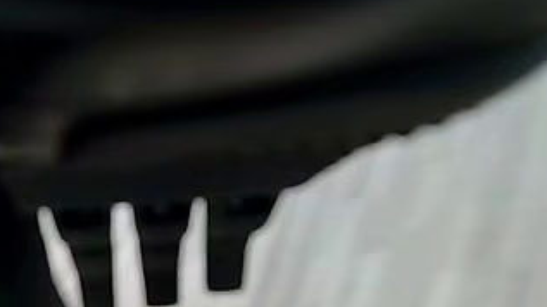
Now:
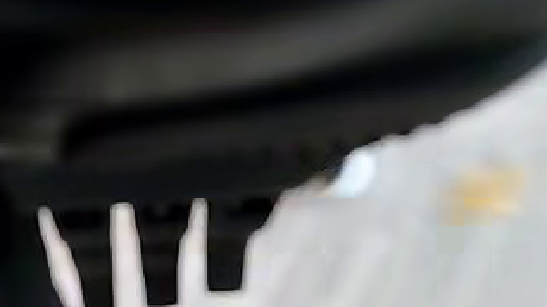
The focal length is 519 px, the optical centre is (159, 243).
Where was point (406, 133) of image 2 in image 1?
on the gripper
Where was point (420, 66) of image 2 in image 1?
on the gripper
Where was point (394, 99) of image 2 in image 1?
on the gripper
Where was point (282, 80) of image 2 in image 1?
on the gripper
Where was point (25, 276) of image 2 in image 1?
on the gripper
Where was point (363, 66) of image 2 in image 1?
on the gripper
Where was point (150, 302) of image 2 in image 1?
on the gripper
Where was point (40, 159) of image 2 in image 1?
on the gripper
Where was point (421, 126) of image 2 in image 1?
on the gripper
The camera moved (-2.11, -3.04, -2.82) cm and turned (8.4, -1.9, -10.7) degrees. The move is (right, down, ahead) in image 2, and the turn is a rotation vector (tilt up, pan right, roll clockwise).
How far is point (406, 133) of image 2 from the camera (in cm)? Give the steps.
Same point in image 1: it moves with the camera, so can't triangulate
Depth ≈ 7.2 cm
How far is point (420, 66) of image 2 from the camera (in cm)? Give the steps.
Same point in image 1: it moves with the camera, so can't triangulate
Depth ≈ 6.2 cm
